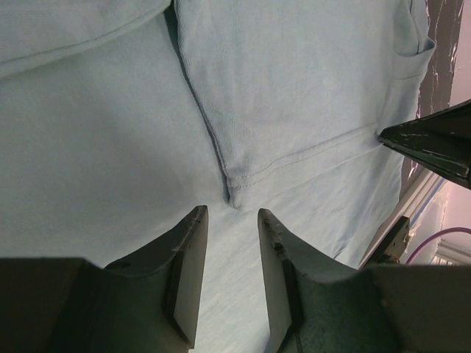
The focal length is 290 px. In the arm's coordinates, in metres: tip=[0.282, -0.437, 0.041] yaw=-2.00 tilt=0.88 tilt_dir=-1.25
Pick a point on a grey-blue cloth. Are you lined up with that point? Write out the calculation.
Grey-blue cloth: at (108, 156)
Going straight down, the gripper lands at: (205, 202)
Error right in the image ≈ -0.051 m
Error up in the image ≈ 0.035 m
Image right, in the arm's axes = (cos(yaw), sin(yaw)) = (cos(-2.00), sin(-2.00)) = (-0.416, -0.909)
Image up, in the arm's axes = (-sin(yaw), cos(yaw)) = (0.909, -0.416)
Move = error right * image right + error up * image up = -0.051 * (-0.416, -0.909) + 0.035 * (0.909, -0.416) = (0.053, 0.032) m
New position = tip + move = (0.282, -0.437) + (0.053, 0.032) = (0.335, -0.405) m
Distance to move = sqrt(0.053^2 + 0.032^2) = 0.062 m
Lined up (within 0.02 m)? 0.062 >= 0.02, so no
